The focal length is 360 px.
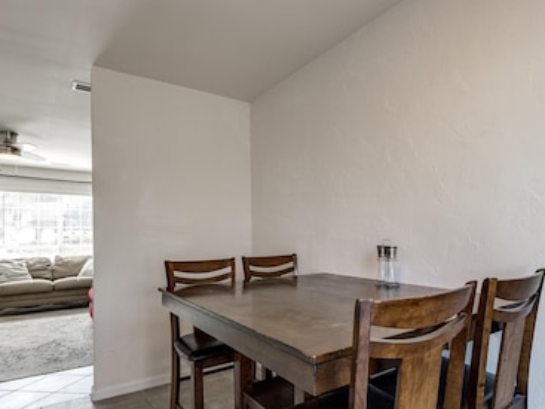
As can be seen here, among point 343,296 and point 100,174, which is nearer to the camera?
point 343,296

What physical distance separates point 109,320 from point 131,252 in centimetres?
53

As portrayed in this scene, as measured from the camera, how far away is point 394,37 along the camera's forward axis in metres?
2.05

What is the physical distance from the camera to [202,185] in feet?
11.2

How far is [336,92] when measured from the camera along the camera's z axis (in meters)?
2.51

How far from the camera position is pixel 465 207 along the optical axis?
1.55m

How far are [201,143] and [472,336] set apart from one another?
2.86 m

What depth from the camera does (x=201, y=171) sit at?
3.41m

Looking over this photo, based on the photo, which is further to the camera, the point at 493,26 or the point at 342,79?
the point at 342,79

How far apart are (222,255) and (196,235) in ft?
0.95

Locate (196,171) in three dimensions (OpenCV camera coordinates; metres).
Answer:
(-0.61, -0.27, 3.39)

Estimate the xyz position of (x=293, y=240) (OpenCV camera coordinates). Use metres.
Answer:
(0.19, 0.30, 2.92)

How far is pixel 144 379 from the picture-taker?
297 centimetres

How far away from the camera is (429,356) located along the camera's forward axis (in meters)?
0.77

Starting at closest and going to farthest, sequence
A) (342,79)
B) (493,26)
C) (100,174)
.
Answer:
(493,26) → (342,79) → (100,174)

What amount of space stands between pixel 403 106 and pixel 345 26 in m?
0.71

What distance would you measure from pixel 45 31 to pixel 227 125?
1.38m

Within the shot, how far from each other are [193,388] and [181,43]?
2144mm

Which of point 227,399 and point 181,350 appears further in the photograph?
point 227,399

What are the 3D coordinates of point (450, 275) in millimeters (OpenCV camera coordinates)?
(862, 343, 1588)

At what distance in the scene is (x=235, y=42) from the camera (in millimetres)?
2601

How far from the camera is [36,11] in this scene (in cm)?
241

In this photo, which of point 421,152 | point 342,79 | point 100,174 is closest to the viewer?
point 421,152
